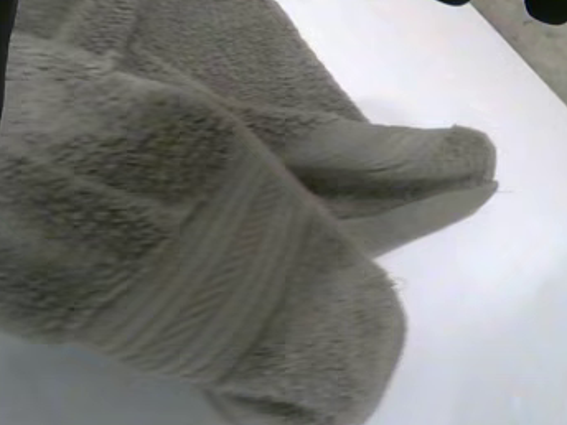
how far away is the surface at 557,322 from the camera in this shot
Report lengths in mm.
371 mm

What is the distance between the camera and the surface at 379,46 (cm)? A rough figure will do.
45 cm

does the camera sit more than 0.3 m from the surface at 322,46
yes

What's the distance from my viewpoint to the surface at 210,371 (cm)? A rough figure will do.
22 cm

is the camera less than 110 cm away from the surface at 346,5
yes

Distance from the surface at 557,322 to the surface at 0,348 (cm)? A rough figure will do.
30 cm

